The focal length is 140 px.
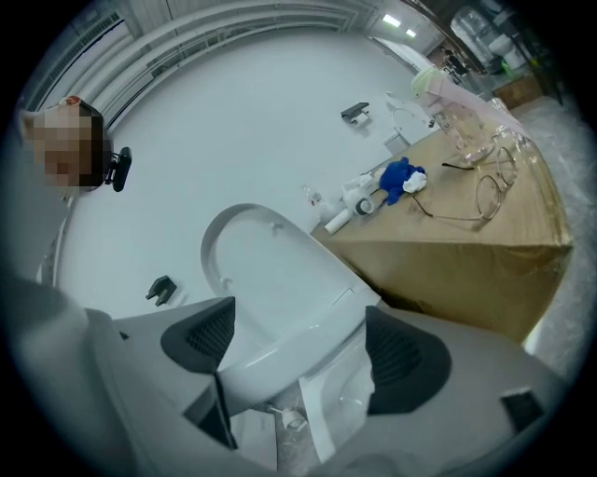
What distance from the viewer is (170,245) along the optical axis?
2.030 feet

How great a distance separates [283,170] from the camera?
2.447 feet

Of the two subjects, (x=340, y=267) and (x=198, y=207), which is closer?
(x=340, y=267)

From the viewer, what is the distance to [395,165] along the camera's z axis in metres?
0.304

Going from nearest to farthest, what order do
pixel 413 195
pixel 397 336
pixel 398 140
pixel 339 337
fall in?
pixel 397 336 < pixel 413 195 < pixel 339 337 < pixel 398 140

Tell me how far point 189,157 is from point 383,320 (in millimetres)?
1029

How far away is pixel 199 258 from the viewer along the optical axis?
2.143 feet

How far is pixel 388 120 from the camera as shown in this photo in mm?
918

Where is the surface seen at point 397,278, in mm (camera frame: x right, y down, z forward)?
(212, 93, 261)

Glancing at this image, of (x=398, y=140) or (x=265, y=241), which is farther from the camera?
(x=398, y=140)

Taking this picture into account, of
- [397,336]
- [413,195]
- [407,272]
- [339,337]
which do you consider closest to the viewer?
[397,336]

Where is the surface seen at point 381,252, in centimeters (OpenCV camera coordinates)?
(16.0, 3.2, 25.0)

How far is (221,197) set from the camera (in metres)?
0.681

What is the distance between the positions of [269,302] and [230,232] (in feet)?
0.885

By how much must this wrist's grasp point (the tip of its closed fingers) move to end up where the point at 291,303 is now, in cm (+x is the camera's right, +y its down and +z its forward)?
(-2.0, 17.2, 33.2)

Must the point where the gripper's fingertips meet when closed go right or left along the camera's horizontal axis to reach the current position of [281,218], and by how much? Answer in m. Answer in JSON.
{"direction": "left", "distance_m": 0.049}

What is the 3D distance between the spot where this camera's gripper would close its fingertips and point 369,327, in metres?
0.061

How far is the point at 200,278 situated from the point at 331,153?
106.6cm

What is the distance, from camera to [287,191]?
75.0 cm

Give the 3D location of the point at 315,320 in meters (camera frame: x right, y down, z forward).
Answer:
(0.053, 0.286, 0.425)

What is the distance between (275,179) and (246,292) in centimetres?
58.4

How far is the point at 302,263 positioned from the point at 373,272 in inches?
8.36

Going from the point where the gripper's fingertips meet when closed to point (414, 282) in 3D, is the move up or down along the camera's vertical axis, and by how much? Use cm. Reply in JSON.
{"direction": "down", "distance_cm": 3.8}

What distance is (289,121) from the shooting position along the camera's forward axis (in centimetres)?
75.5

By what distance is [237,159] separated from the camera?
697mm

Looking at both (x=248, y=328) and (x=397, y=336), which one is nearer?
(x=397, y=336)

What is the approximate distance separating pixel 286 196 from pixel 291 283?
484 millimetres
